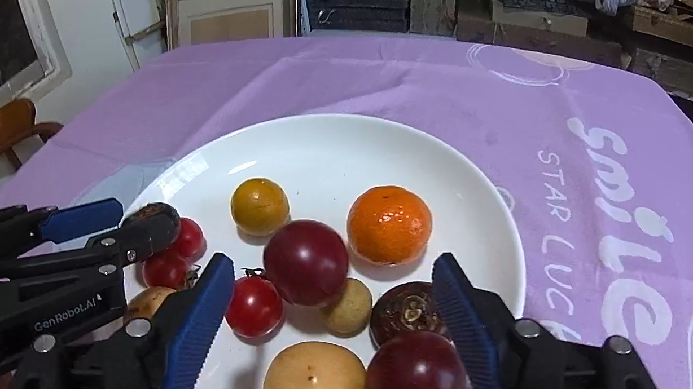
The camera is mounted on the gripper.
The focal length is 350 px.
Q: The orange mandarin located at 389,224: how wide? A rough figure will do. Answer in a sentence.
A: It's about 5 centimetres across.
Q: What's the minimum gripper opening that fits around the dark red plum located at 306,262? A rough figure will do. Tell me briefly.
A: Looks like 4 centimetres.
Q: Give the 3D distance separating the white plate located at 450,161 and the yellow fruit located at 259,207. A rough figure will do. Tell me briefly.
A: Straight line: 13 centimetres.
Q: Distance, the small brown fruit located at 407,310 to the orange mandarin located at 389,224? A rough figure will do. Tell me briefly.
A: Straight line: 5 centimetres.
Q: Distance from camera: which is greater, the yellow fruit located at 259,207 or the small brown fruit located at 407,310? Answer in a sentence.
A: It's the yellow fruit.
